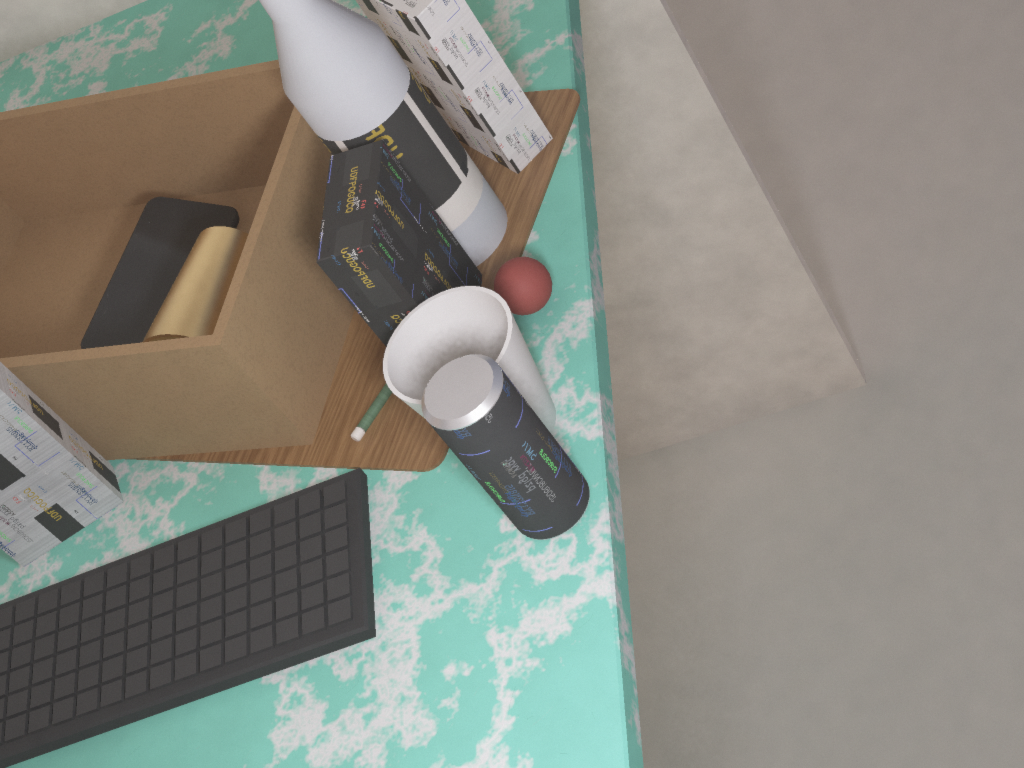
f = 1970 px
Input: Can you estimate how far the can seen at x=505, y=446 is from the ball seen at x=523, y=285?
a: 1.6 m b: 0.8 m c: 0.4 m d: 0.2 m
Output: d
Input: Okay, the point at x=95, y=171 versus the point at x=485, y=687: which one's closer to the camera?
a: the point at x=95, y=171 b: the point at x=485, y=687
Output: b
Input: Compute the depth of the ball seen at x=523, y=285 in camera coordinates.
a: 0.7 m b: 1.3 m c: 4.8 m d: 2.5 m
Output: b
